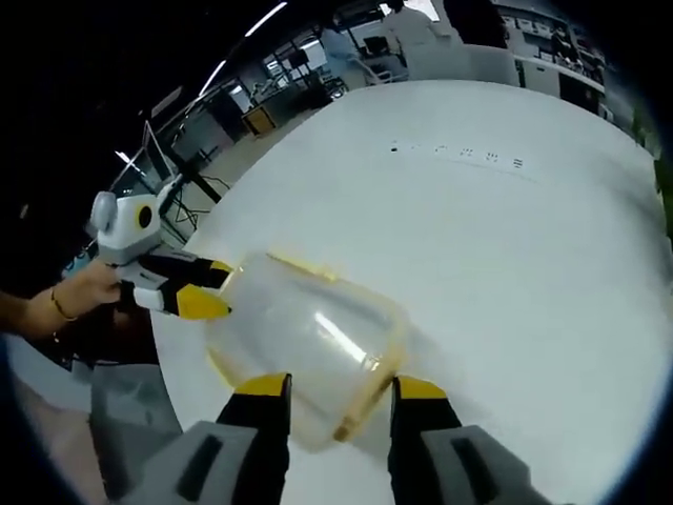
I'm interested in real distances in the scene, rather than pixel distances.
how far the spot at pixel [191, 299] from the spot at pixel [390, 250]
19.7 cm
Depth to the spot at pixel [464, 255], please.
18.9 cm
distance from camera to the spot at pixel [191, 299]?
15.4 cm
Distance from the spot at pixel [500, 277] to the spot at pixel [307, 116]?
459.0 cm
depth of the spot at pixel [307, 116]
352.4 cm
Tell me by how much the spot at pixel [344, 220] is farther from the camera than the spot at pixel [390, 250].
5.5 cm
